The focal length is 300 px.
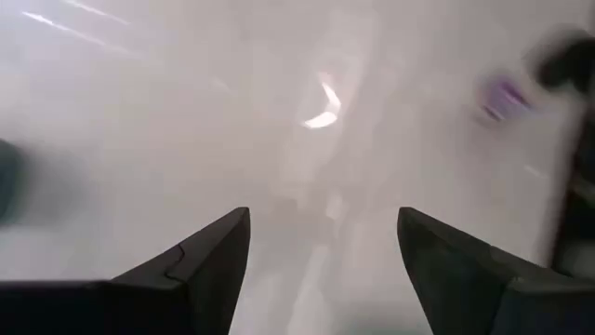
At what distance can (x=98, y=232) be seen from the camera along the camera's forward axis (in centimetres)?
30.5

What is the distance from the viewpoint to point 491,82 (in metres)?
0.351

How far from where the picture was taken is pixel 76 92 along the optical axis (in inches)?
12.60

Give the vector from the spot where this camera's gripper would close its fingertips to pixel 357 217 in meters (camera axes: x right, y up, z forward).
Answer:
(0.052, -0.031, 0.214)

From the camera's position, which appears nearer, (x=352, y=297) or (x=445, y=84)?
(x=352, y=297)

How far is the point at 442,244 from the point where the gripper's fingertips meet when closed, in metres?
0.041

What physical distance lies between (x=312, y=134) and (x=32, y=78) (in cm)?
30.7

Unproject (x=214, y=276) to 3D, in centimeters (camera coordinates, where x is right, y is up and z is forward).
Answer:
(-2.0, -2.5, 7.2)

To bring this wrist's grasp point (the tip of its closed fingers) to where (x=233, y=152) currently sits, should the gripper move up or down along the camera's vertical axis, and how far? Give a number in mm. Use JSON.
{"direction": "up", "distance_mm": 39}

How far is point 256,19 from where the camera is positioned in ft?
1.124

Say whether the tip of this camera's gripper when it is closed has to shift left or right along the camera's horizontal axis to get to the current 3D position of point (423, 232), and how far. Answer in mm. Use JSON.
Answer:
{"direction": "right", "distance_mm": 26}

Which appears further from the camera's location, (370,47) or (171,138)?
(370,47)

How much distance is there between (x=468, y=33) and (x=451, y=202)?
0.671 ft

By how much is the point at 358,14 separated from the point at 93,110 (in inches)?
12.37

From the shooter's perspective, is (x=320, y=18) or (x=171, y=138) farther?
(x=320, y=18)

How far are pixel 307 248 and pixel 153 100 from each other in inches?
9.01

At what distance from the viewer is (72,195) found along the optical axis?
0.308 meters

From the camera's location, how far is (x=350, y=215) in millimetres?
323

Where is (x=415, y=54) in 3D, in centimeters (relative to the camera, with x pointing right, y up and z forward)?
(13.5, 13.5, 35.0)

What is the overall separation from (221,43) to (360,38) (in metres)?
0.158

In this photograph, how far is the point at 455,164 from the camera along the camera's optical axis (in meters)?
0.337

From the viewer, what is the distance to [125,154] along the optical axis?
1.037ft

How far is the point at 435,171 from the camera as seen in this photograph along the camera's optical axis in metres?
0.335

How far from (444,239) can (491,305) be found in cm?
1.9

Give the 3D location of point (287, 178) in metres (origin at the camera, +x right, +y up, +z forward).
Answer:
(-0.013, -0.008, 0.324)
